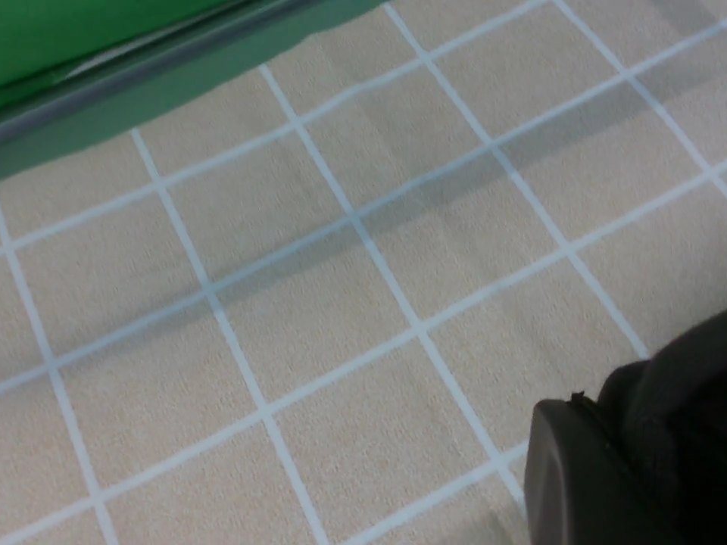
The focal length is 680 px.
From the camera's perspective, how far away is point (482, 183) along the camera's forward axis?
228 millimetres

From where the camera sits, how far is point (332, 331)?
0.212m

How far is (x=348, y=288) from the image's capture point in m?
0.218

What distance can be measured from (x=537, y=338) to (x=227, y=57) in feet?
0.526

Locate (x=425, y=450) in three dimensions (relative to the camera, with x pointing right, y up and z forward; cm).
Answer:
(1.7, -5.0, 19.3)

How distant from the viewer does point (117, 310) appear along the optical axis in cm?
22.6

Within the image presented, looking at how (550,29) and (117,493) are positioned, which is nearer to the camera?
(117,493)

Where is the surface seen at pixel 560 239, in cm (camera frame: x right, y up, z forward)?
(6.1, 1.0, 21.5)

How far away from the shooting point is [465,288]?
213mm

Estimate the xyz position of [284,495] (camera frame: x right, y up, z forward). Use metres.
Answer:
(-0.022, -0.063, 0.193)

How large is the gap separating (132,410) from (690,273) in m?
0.173

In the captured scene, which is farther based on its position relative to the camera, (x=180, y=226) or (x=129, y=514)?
(x=180, y=226)

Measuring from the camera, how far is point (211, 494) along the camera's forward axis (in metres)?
0.196

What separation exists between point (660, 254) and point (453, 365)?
7.1 centimetres

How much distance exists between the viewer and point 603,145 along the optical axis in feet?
0.746

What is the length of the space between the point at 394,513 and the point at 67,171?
171 mm

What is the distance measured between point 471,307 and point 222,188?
0.098 m

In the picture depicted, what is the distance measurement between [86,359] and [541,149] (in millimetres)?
164

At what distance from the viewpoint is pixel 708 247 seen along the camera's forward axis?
208 millimetres

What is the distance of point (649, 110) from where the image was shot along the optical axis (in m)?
0.231

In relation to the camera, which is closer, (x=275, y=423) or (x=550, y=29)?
(x=275, y=423)
